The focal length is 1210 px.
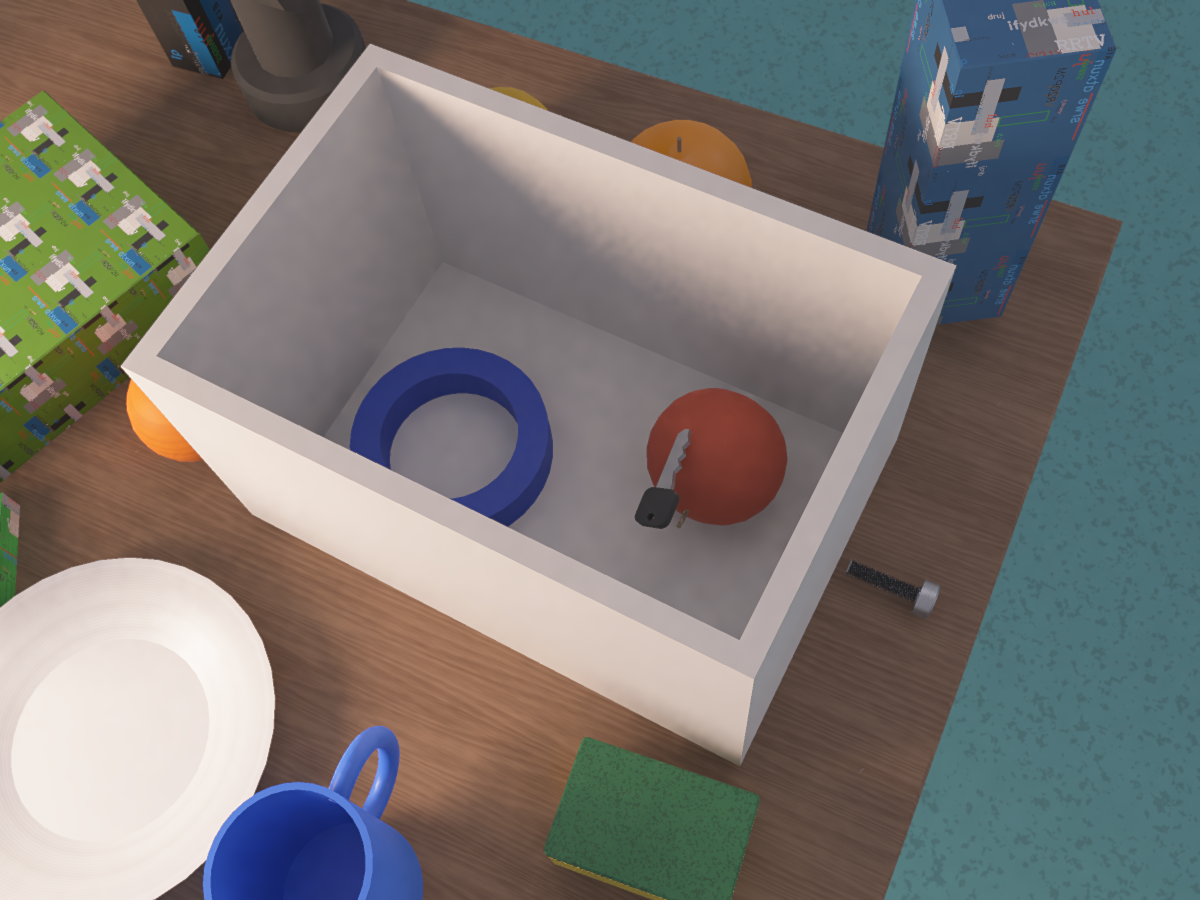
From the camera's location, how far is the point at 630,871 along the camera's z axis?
1.783ft

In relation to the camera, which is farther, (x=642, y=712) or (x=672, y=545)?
(x=672, y=545)

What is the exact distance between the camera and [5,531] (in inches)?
26.20

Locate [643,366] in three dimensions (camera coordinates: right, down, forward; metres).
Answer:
(0.025, -0.048, 0.693)

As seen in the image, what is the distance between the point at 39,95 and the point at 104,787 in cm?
41.8

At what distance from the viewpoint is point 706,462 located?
0.591m

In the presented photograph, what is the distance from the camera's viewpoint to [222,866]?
508 millimetres

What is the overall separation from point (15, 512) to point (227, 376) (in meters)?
0.196

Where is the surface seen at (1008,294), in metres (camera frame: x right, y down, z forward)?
(0.227, -0.086, 0.670)

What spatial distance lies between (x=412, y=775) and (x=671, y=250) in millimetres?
292

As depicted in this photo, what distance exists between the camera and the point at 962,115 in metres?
0.529

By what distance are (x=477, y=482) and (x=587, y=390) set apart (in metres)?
0.082

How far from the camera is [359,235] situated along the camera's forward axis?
0.633 meters

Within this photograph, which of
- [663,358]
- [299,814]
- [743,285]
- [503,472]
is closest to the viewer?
[299,814]

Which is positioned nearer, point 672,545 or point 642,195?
point 642,195

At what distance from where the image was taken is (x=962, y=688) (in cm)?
150.6

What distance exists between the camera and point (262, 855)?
550mm
